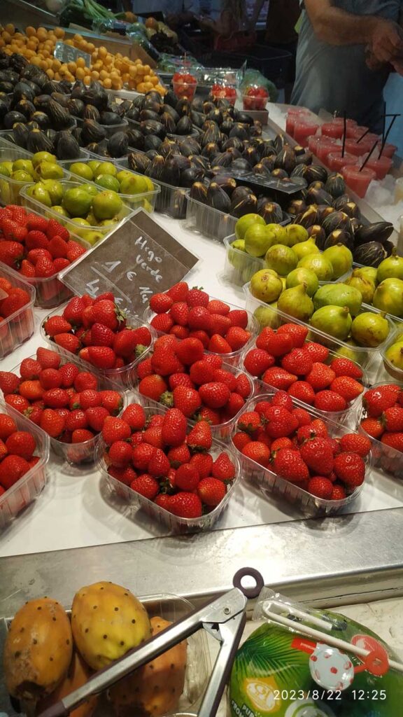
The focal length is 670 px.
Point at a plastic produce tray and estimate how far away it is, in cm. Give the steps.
Location: (321, 337)
Endpoints: (247, 302), (377, 363)
Size in the image = √((377 - 247)² + (363 - 302)²) = 144 px
Real size ≈ 18.5 cm
Depth = focal length · real size / size in the image = 670 · 18.5 / 144 = 86.1 cm
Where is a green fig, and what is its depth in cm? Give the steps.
Location: (338, 297)
Endpoints: (315, 294), (362, 300)
Size in the image = √((362 - 315)² + (300 - 294)²) = 47 px
Real size ≈ 6.2 cm
Depth = focal length · real size / size in the image = 670 · 6.2 / 47 = 88.4 cm
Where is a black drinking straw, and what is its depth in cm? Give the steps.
Location: (344, 132)
Endpoints: (343, 156), (345, 110)
Size in the image = √((345 - 343)² + (156 - 110)²) = 46 px
Real size ≈ 8.4 cm
Depth = focal length · real size / size in the image = 670 · 8.4 / 46 = 122.3 cm
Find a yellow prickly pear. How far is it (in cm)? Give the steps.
Location: (108, 623)
Endpoints: (99, 669), (112, 583)
Size in the image = √((112 - 99)² + (669 - 583)²) = 87 px
Real size ≈ 6.8 cm
Depth = focal length · real size / size in the image = 670 · 6.8 / 87 = 52.4 cm
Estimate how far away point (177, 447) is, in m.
0.68
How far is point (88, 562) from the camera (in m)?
0.63
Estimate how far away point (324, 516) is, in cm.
69.6
